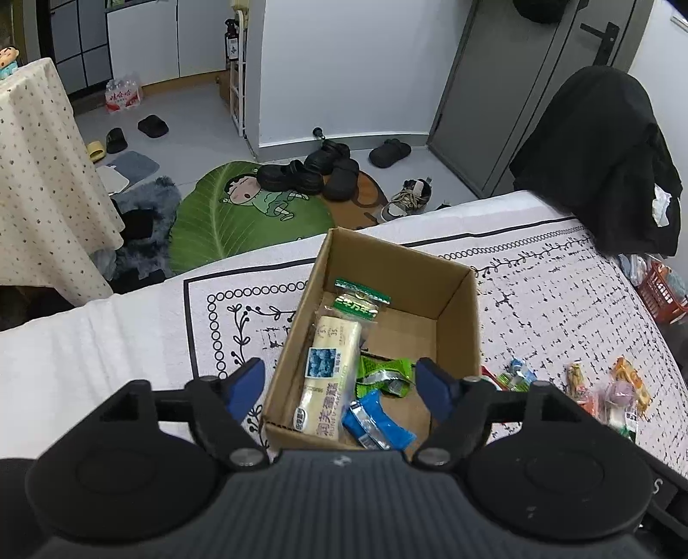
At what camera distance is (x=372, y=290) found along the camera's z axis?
34.6 centimetres

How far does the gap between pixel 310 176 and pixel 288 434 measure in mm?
1051

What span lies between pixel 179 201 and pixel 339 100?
2.449ft

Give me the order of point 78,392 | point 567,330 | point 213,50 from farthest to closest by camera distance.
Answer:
point 213,50 > point 567,330 > point 78,392

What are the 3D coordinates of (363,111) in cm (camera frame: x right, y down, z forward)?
(10.0, -76.3, 124.7)

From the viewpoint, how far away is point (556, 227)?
510mm

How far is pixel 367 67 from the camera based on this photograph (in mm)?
1070

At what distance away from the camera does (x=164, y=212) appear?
3.199 feet

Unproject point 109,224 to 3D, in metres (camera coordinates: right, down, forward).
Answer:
(-0.507, -0.137, 0.560)

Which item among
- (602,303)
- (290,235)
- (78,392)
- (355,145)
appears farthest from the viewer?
(355,145)

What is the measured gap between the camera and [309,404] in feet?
0.838

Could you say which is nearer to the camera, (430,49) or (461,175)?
(430,49)

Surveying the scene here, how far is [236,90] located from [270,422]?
1.485 m

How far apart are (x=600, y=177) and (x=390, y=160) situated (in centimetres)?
101.3

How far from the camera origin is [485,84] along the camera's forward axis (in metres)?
1.078

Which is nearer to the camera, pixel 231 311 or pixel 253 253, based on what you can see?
pixel 231 311

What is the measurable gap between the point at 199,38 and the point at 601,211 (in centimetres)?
227.8

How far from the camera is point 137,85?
141.7 cm

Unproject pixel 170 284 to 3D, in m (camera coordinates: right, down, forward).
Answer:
(-0.198, -0.003, 0.334)

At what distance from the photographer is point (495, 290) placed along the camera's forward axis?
40.3 centimetres

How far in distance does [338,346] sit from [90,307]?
30.3 centimetres

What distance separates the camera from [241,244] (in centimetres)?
95.7

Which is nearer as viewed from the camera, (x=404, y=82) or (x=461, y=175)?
(x=404, y=82)
